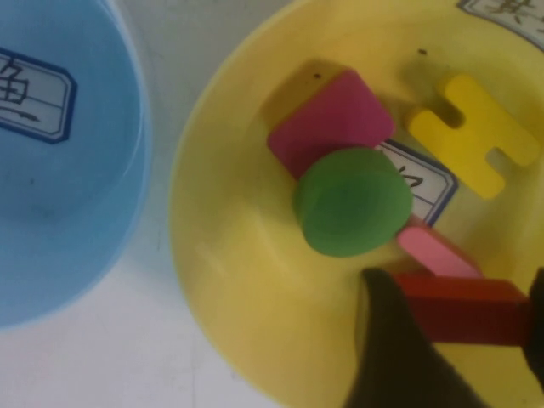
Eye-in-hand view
(1) Need to know if the surface at column 333, row 288 is further from the camera than the surface at column 329, row 37. Return a boolean.
Solution: True
